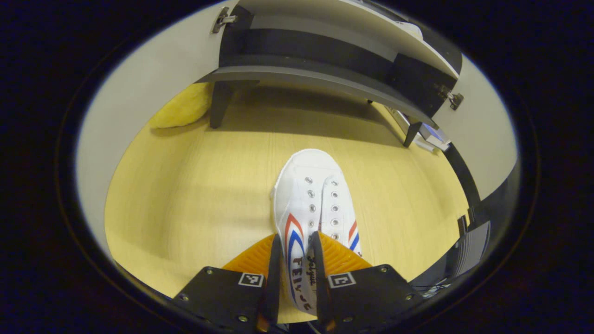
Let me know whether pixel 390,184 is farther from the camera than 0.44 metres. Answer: nope
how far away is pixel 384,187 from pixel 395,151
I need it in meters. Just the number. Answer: 0.148
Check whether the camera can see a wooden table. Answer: yep
